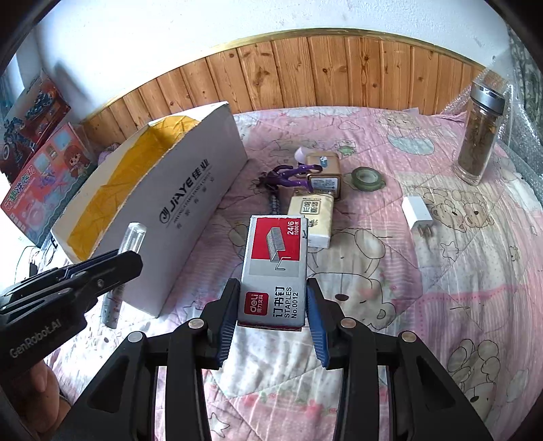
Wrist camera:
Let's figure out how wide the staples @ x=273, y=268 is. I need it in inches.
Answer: 1.4 in
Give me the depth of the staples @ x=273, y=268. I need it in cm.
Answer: 11.7 cm
